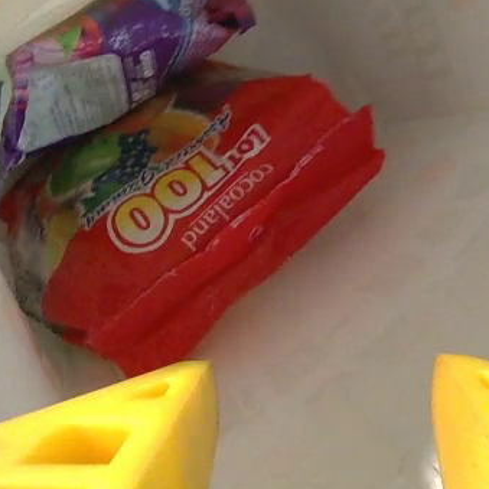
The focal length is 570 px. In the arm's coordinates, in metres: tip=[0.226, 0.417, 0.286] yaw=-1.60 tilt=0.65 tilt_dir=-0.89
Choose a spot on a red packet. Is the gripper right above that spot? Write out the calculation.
Red packet: pixel (202, 215)
Spot straight below the gripper: (143, 258)
Error right in the picture ≈ 0.021 m
Error up in the picture ≈ 0.016 m
Picture right, in the arm's axes = (cos(yaw), sin(yaw)) = (cos(-1.60), sin(-1.60)) = (-0.029, -1.000)
Picture up, in the arm's axes = (-sin(yaw), cos(yaw)) = (1.000, -0.029)
Move = error right × picture right + error up × picture up = 0.021 × (-0.029, -1.000) + 0.016 × (1.000, -0.029) = (0.015, -0.021) m
Goal = tip + move = (0.226, 0.417) + (0.015, -0.021) = (0.241, 0.396) m
Length of the move = √(0.015² + (-0.021)²) = 0.026 m
Lined up (within 0.02 m)? 0.026 ≥ 0.02, so no
